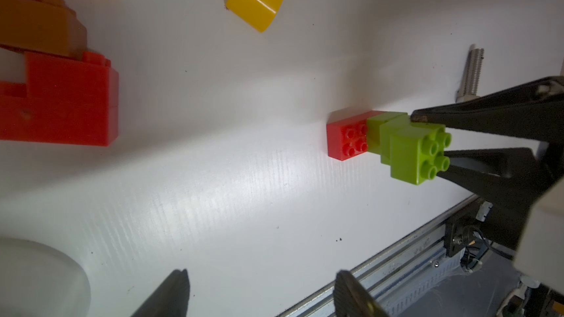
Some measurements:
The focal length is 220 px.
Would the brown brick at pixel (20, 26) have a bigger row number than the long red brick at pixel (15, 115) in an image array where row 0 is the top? No
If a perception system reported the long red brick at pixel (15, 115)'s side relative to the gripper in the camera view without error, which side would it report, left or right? Left
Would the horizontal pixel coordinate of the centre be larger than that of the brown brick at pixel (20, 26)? Yes
